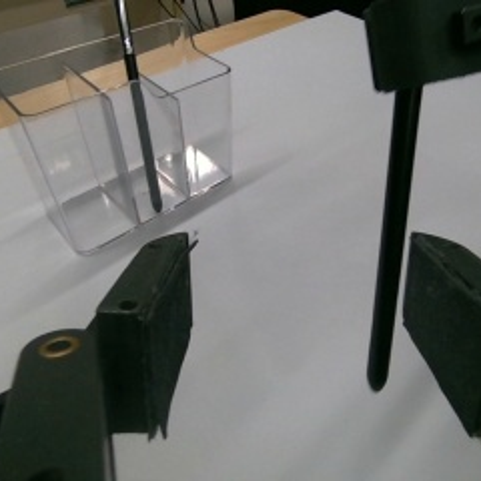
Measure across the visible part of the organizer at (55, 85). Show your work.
Real size ~ 11.4 cm
Edge pixels: (94, 43), (169, 211)
Size in pixels = sqrt((169 - 94)**2 + (211 - 43)**2) = 184 px
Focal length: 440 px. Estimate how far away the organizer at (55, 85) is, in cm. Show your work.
Distance = focal length * real size / size in pixels = 440 * 11.4 / 184 = 27.3 cm
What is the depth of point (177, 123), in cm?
26.3
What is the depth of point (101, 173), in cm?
24.7
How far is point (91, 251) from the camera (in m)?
0.277
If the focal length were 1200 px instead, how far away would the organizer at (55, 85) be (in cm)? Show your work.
Distance = focal length * real size / size in pixels = 1200 * 11.4 / 184 = 74.3 cm
